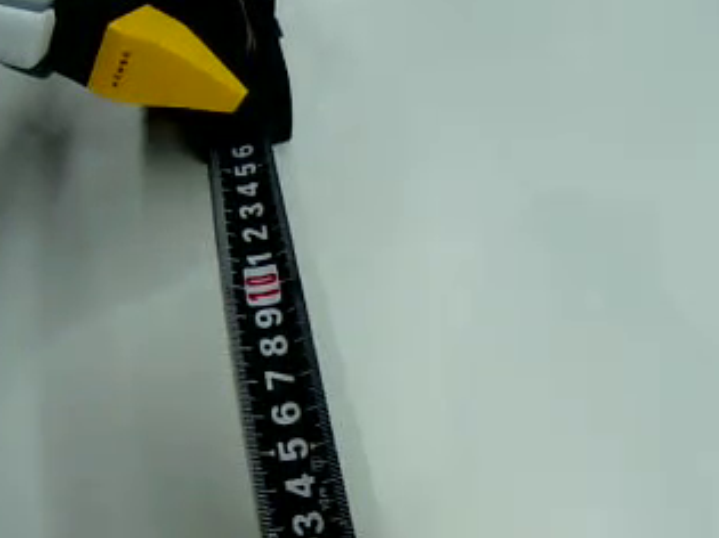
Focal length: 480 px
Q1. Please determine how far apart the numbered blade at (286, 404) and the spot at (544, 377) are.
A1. Somewhere around 77 mm.

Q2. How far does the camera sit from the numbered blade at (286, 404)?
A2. It's roughly 122 mm from the lens.

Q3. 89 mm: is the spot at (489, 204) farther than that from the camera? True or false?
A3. True

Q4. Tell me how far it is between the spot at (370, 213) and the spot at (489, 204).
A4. I'd say 42 mm.

